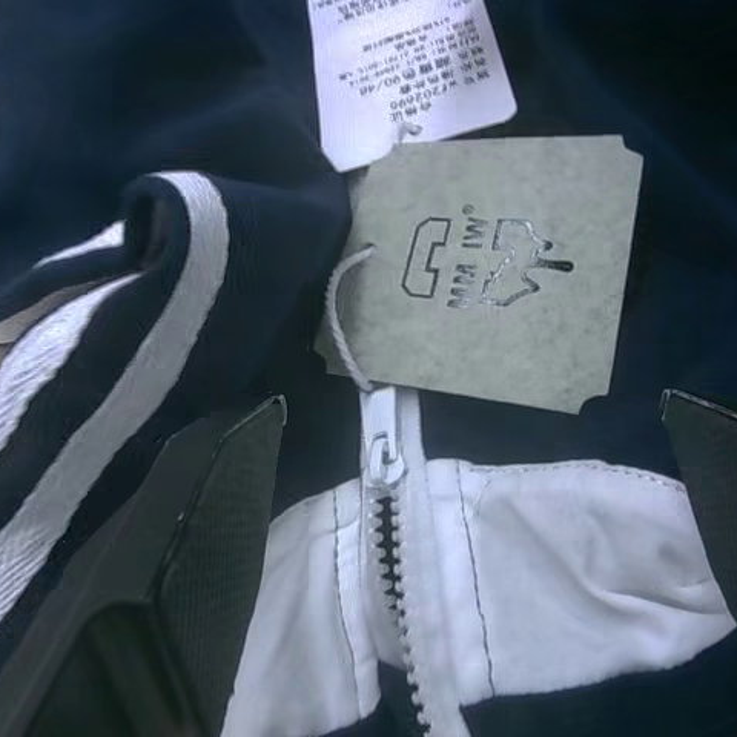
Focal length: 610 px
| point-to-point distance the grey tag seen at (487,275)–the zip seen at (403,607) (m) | 0.071 |
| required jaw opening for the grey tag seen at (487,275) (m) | 0.063 |
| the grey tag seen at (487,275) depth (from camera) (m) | 0.133 |
